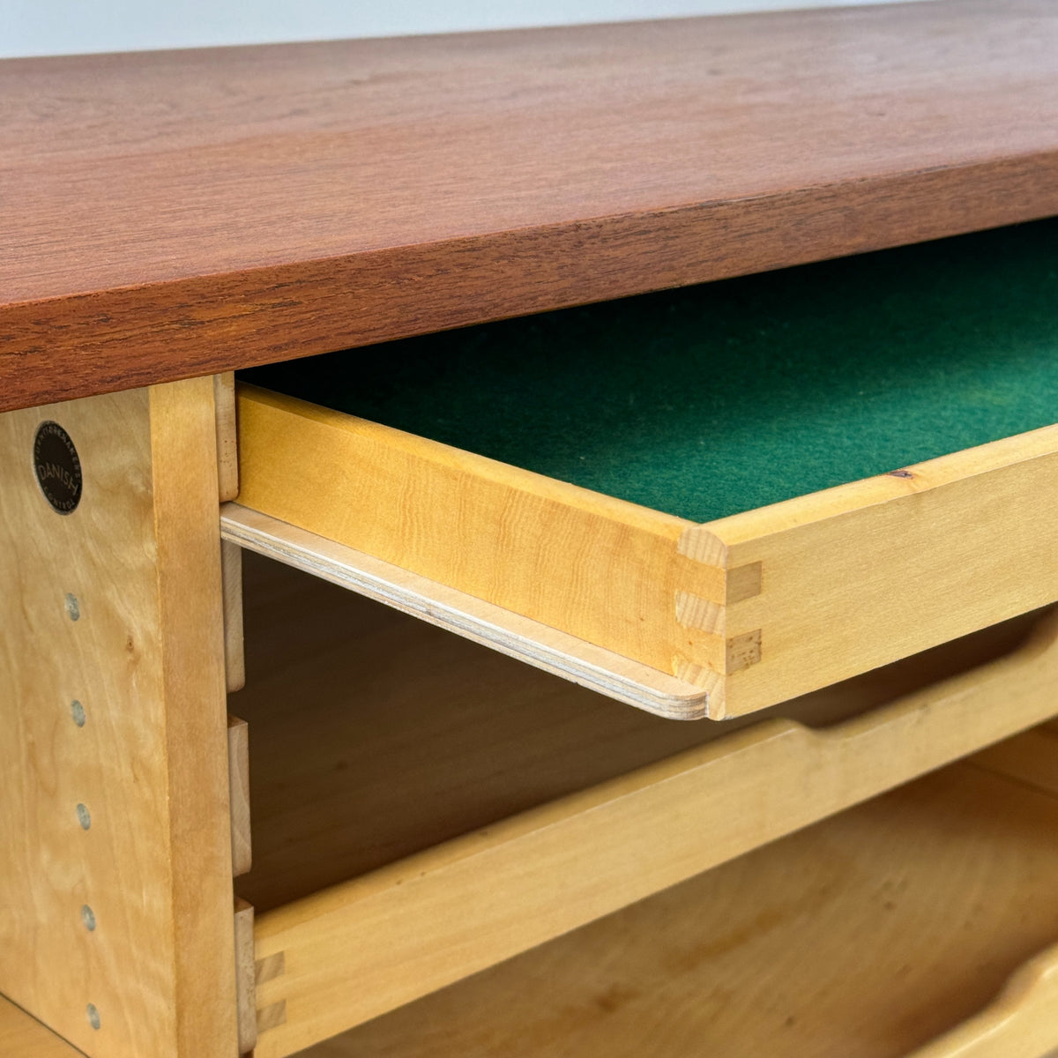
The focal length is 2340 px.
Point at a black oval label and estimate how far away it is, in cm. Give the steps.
Location: (57, 466)
Opposite edges: (47, 422), (68, 513)
Size in the image = √((68 - 47)² + (513 - 422)²) = 93 px
True size ≈ 2.8 cm
Distance from the camera = focal length × true size / size in the image = 2340 × 2.8 / 93 = 70.5 cm
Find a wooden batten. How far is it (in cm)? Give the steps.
Location: (233, 615)
Opposite edges: (228, 540), (234, 691)
Size in the image = √((234 - 228)² + (691 - 540)²) = 151 px
True size ≈ 4.4 cm
Distance from the camera = focal length × true size / size in the image = 2340 × 4.4 / 151 = 68.2 cm
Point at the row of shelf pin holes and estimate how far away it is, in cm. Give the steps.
Location: (81, 815)
Opposite edges: (69, 593), (94, 1028)
Size in the image = √((94 - 69)² + (1028 - 593)²) = 436 px
True size ≈ 13.8 cm
Distance from the camera = focal length × true size / size in the image = 2340 × 13.8 / 436 = 74.1 cm
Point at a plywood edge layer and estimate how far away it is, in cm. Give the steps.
Location: (466, 614)
Opposite edges: (221, 517), (708, 711)
Size in the image = √((708 - 221)² + (711 - 517)²) = 524 px
True size ≈ 14.1 cm
Distance from the camera = focal length × true size / size in the image = 2340 × 14.1 / 524 = 63.0 cm
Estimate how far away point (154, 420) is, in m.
0.649
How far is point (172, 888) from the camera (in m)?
0.699
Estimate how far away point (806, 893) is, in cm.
106.6
